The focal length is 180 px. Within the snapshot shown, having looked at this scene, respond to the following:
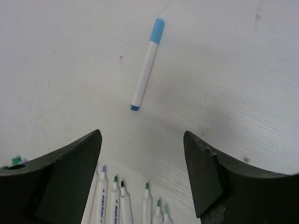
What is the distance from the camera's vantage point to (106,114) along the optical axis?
26.8cm

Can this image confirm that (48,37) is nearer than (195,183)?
No

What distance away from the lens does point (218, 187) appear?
7.9 centimetres

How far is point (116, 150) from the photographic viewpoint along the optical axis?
0.860 feet

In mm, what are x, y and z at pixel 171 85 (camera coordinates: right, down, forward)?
(28, -38, 235)

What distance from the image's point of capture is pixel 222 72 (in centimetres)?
21.4

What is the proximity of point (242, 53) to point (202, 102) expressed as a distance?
0.07m

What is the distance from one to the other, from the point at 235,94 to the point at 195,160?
12.8 centimetres

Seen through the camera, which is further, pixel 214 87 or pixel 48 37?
pixel 48 37

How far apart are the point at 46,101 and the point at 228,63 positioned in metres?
0.29

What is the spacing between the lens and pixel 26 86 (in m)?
0.33

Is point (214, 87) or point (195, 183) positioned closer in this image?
point (195, 183)

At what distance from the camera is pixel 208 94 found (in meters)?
0.22

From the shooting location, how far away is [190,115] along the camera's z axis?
227 millimetres

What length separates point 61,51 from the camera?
297 millimetres

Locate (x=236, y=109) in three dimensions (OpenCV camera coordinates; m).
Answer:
(0.099, -0.006, 0.209)

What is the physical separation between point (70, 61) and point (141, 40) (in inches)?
4.84

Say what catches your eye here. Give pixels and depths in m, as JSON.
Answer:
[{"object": "table", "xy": [234, 70], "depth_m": 0.210}, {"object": "white pen", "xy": [145, 70], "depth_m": 0.246}, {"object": "uncapped pens", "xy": [122, 200], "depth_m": 0.246}]
